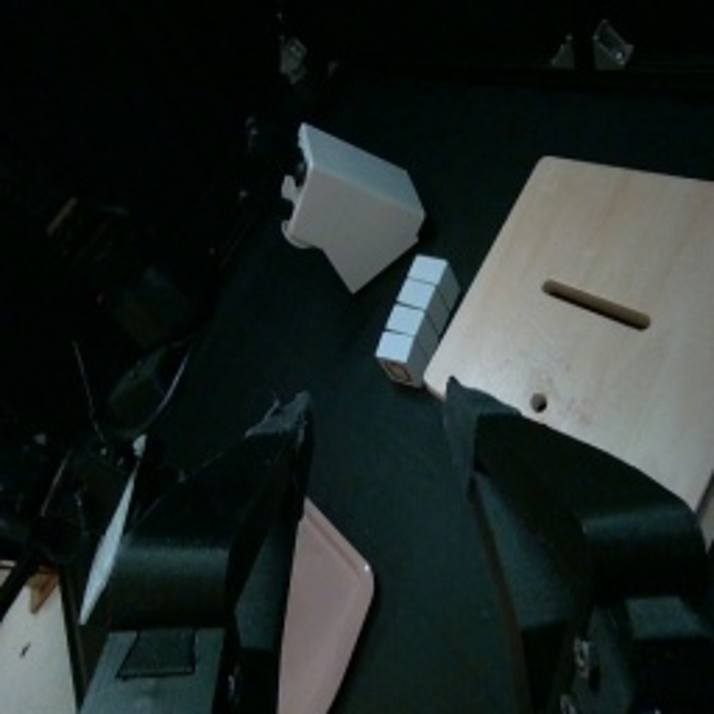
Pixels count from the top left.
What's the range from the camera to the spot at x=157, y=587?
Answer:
5.8 cm
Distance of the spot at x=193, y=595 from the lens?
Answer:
5.8 cm
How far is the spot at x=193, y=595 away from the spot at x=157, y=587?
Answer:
0.5 cm
